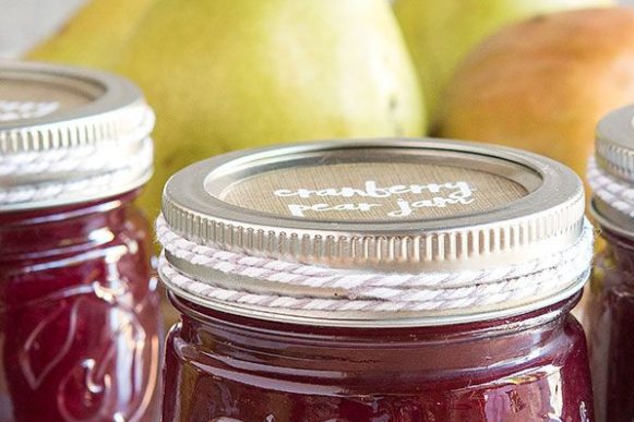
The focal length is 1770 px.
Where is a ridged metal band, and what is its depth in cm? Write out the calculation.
Pixel: (385, 238)
Endpoints: (163, 212), (582, 218)
Span in the image = sqrt((582 - 163)**2 + (218 - 212)**2) = 419 px
Physical span ~ 6.8 cm
Distance from the camera = focal length * physical span / span in the image = 1770 * 6.8 / 419 = 28.7 cm
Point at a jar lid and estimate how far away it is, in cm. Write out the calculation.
Pixel: (373, 215)
Endpoints: (164, 221), (583, 212)
Span in the image = sqrt((583 - 164)**2 + (221 - 212)**2) = 419 px
Physical span ~ 7.2 cm
Distance from the camera = focal length * physical span / span in the image = 1770 * 7.2 / 419 = 30.4 cm
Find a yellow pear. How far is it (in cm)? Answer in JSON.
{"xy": [566, 80], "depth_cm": 48.2}
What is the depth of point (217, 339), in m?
0.30
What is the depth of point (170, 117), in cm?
48.3
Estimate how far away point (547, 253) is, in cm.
29.4
